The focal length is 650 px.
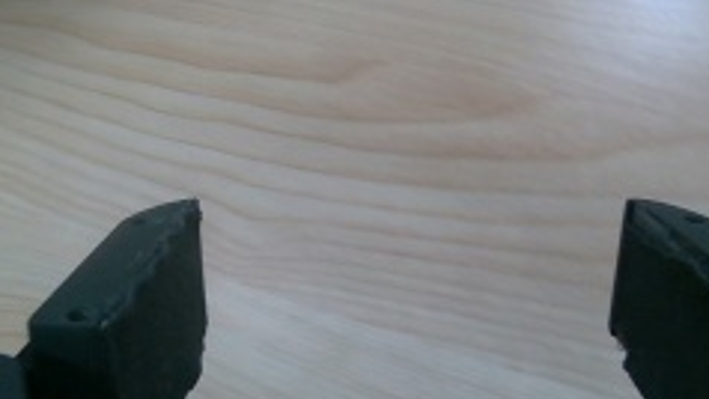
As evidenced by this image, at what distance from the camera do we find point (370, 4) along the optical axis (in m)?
0.224

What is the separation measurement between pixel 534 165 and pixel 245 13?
116 millimetres

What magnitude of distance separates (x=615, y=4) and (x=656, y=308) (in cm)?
15.2

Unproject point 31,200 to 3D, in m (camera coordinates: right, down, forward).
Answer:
(-0.095, 0.000, 0.190)

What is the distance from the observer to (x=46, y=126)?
20.7 cm

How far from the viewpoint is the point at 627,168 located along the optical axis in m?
0.174

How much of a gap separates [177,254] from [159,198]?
102 millimetres

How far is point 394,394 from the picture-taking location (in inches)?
5.77

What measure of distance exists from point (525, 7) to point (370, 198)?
0.294 feet

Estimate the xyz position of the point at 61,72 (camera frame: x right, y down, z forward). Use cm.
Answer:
(-10.0, -4.3, 22.1)

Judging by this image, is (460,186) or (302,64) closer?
(460,186)

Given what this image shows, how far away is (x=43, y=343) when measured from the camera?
68 millimetres

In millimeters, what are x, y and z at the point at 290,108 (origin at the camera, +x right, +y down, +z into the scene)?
(-20, -28, 200)

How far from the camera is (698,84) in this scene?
188 millimetres

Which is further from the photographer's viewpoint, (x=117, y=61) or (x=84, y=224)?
(x=117, y=61)

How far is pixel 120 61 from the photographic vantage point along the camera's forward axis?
0.221 meters

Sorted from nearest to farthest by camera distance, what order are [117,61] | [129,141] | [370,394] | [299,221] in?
1. [370,394]
2. [299,221]
3. [129,141]
4. [117,61]

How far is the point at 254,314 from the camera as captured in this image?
0.531 ft

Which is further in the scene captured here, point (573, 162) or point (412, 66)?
point (412, 66)

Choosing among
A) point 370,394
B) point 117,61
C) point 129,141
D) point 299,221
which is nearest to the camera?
point 370,394

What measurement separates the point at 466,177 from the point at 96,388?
0.127 metres

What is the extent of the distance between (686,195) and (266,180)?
0.113 meters

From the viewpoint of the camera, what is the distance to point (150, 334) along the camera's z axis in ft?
0.258
